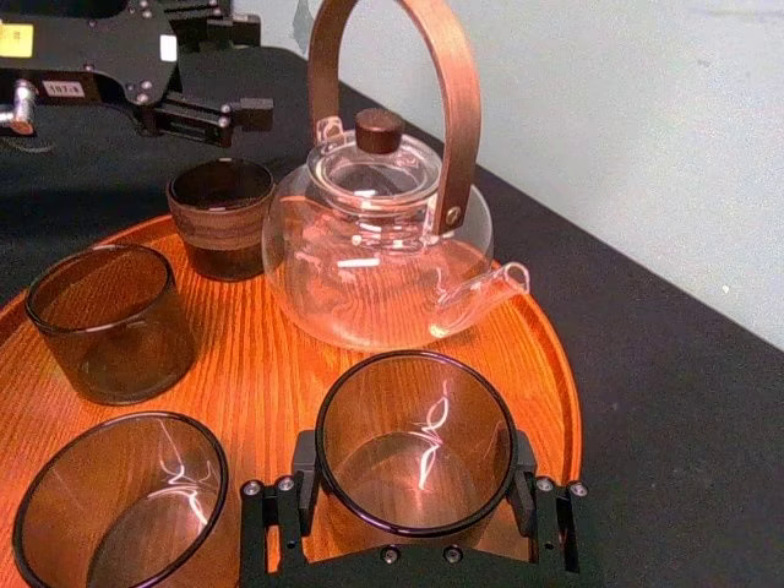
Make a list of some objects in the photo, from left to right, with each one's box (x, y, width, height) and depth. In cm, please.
- round wooden tray: [0, 216, 582, 371]; 27.2 cm
- clear glass teapot: [262, 0, 267, 352]; 25.1 cm

